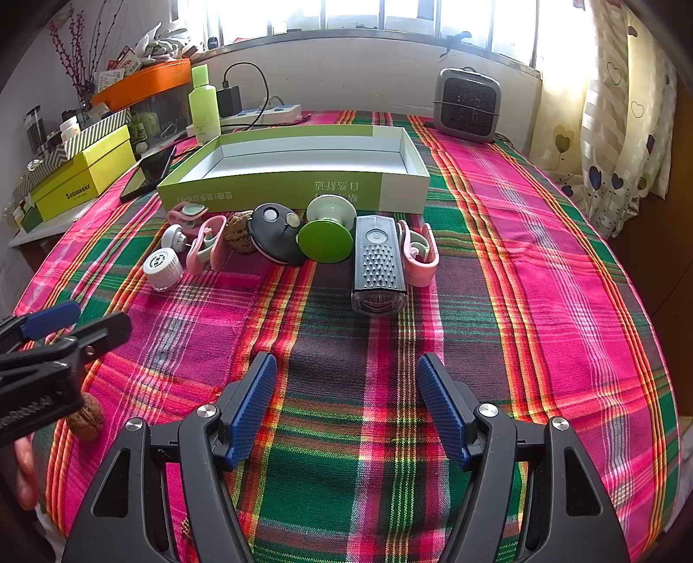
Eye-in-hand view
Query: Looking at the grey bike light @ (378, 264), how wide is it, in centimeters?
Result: 2.5 centimeters
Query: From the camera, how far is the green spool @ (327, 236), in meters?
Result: 0.153 meters
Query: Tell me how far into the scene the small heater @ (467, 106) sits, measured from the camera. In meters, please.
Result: 0.336 meters
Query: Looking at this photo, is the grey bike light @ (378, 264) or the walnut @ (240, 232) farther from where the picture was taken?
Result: the walnut
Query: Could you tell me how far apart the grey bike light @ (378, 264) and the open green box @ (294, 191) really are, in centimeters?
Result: 10.5 centimeters
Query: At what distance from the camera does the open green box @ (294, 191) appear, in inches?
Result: 7.7 inches
